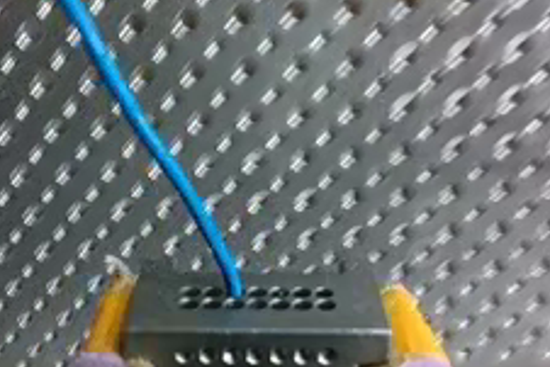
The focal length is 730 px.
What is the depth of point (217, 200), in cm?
31.4
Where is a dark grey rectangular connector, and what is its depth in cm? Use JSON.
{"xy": [300, 331], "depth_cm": 11.9}
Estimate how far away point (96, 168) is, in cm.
30.8
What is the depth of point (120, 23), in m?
0.273
